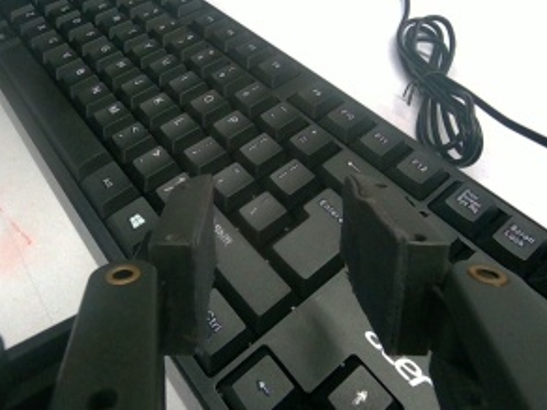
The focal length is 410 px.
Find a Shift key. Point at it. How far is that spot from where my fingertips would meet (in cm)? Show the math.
Where the fingertips would meet: at (275, 208), depth ≈ 11.2 cm
Shift key: at (255, 291), depth ≈ 13.2 cm
Ahead = object depth − fingertip depth = 13.2 − 11.2 = 2.0 cm
Right of the fingertips ≈ -0.5 cm
Down from the fingertips ≈ 2.8 cm
Total distance = √(ahead² + right² + down²) = √(2.0² + (-0.5)² + 2.8²) = 3.5 cm
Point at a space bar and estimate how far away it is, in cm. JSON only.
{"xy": [81, 152], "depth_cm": 17.5}
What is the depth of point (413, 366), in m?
0.12
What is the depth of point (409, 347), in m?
0.07
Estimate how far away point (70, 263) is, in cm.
16.4
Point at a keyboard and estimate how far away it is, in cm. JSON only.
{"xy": [160, 98], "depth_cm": 19.1}
